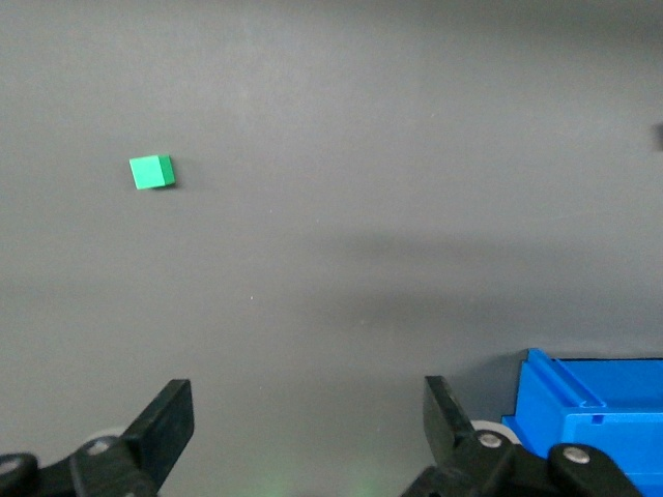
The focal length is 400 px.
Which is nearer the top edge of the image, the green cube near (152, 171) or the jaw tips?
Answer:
the green cube near (152, 171)
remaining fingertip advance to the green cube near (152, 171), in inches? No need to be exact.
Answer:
around 13in
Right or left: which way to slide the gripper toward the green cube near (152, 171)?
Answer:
left
